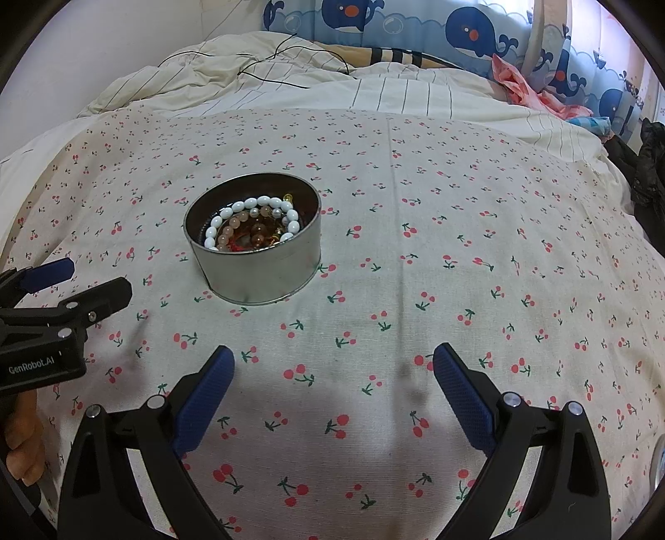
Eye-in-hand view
(1) Depth to point 187,106, please. Roughly is fine.
Solution: 50 centimetres
(2) depth of point 265,418
Roughly is fine.
Solution: 12 centimetres
(3) Which has more distance from the camera: point 302,364 or point 342,176?
Solution: Point 342,176
(4) camera to point 333,133 distance pls
Roughly is fine.
Solution: 33 centimetres
(5) Point 346,104 or point 172,420: which one is farther away from the camera?
Solution: Point 346,104
(6) dist point 302,364 to point 342,176? Roughly is fine.
Solution: 20 centimetres
